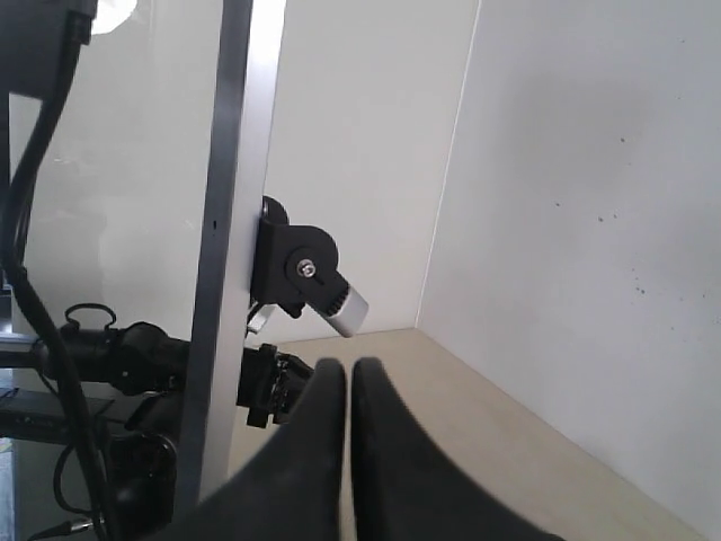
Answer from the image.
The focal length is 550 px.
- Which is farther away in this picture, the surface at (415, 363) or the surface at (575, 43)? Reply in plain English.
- The surface at (415, 363) is the more distant one.
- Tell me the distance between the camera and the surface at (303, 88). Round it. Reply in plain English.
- Somewhere near 1.1 m.
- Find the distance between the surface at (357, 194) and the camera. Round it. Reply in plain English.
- Approximately 1.2 m.
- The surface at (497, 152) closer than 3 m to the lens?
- Yes.
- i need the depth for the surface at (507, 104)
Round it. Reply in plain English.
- 1.2 m.
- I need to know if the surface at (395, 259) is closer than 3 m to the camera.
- Yes.
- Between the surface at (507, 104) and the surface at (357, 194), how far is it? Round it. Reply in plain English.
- approx 0.4 m
